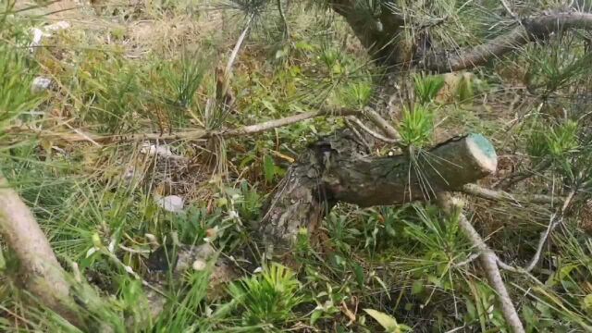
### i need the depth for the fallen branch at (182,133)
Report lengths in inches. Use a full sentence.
The distance from the camera to the fallen branch at (182,133) is 86.0 in.

